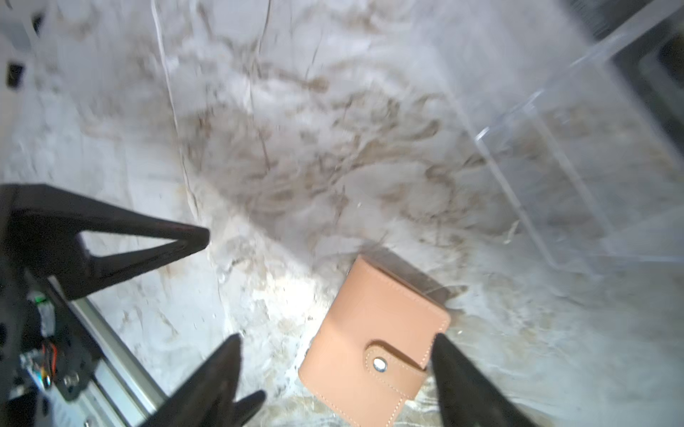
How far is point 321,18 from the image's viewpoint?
21.5cm

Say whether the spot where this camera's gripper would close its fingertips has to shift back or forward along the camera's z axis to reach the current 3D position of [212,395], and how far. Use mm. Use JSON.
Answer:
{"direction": "back", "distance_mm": 19}

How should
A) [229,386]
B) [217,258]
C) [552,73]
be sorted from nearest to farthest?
[229,386], [552,73], [217,258]

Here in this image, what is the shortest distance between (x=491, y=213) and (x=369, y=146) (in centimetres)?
10.3

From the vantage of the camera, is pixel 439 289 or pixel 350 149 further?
pixel 350 149

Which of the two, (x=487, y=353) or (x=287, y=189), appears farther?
(x=287, y=189)

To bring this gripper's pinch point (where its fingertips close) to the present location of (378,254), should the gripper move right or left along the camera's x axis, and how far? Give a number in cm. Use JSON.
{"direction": "right", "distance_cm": 3.3}

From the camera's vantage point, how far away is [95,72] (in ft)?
0.990

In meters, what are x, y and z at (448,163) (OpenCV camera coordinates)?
(0.084, -0.034, 0.182)

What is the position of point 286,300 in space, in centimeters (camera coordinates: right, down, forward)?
(-4.6, 7.4, 21.6)

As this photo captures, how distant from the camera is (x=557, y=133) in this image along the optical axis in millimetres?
162

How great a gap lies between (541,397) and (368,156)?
0.652ft

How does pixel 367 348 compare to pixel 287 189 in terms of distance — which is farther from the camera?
pixel 287 189

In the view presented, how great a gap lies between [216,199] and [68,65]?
30.1 centimetres

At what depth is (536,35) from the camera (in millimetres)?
167

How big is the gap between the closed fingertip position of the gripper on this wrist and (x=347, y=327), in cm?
8.5

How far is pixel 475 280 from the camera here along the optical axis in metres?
0.174

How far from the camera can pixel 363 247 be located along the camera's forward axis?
7.79 inches

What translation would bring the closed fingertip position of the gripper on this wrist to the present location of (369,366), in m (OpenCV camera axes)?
(0.022, 0.051, 0.074)

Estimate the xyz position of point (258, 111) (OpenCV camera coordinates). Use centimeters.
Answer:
(-7.6, -9.0, 23.1)

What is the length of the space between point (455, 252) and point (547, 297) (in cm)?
6.2

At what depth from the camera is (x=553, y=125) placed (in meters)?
0.163

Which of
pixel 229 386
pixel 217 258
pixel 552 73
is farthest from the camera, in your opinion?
pixel 217 258

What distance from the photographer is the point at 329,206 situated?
20.7cm

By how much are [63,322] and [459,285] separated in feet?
1.436

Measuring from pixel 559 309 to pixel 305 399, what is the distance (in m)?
0.204

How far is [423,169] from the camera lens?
0.187m
